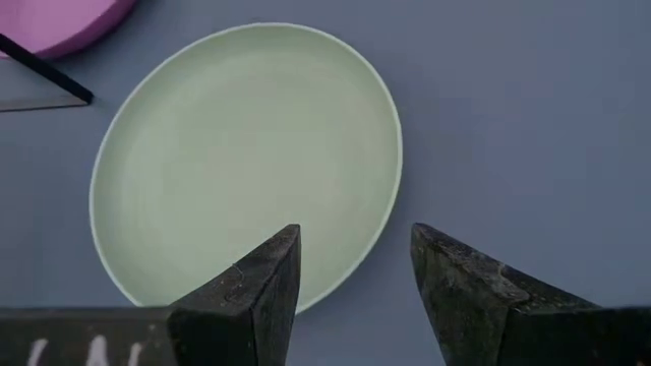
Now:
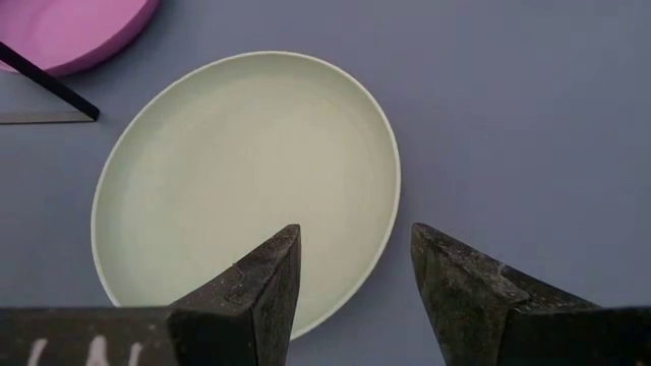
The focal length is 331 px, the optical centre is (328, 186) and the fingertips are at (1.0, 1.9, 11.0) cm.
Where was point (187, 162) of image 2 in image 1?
[183, 144]
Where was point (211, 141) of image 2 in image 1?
[206, 123]
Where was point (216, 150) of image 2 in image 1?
[212, 132]
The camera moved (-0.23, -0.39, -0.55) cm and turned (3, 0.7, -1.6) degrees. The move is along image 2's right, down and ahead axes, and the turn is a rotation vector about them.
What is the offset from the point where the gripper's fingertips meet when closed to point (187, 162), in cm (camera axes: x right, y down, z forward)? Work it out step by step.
Match in image 1: (183, 144)
Lens distortion: small
Without the rotation = (183, 144) rotated by (-3, -0.7, 1.6) degrees = (180, 157)
Disparity in x = 180 - 187 = -7 px, too small to triangulate
Depth ≈ 23.8 cm
Right of the camera = (x - centre x) × depth / focal length = (187 - 328) × 23.8 / 331 = -10.1 cm
Down from the camera = (y - centre y) × depth / focal length = (162 - 186) × 23.8 / 331 = -1.7 cm
From the fingertips = (right, down, depth) - fingertips = (-10.1, -1.7, 23.8) - (1.0, 1.9, 11.0) = (-11.1, -3.6, 12.8) cm
Would closing now pinch that exact spot? no
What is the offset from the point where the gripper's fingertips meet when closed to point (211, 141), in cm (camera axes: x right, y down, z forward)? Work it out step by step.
Match in image 1: (206, 123)
Lens distortion: small
Without the rotation = (206, 123) rotated by (-3, -0.7, 1.6) degrees = (204, 137)
Disparity in x = 204 - 211 = -7 px, too small to triangulate
Depth ≈ 24.2 cm
Right of the camera = (x - centre x) × depth / focal length = (211 - 328) × 24.2 / 331 = -8.6 cm
Down from the camera = (y - centre y) × depth / focal length = (141 - 186) × 24.2 / 331 = -3.3 cm
From the fingertips = (right, down, depth) - fingertips = (-8.6, -3.3, 24.2) - (1.0, 1.9, 11.0) = (-9.6, -5.2, 13.2) cm
Would closing now pinch that exact spot? no
